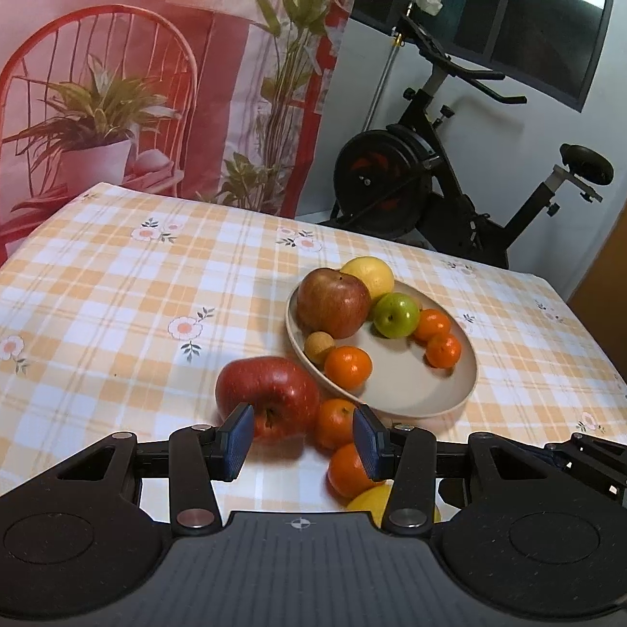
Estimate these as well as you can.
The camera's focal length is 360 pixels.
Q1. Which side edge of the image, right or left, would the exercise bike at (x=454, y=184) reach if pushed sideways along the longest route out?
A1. left

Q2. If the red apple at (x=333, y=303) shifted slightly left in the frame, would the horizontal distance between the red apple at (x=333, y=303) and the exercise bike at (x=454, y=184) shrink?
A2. no

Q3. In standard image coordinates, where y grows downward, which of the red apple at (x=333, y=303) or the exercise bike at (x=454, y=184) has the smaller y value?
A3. the exercise bike

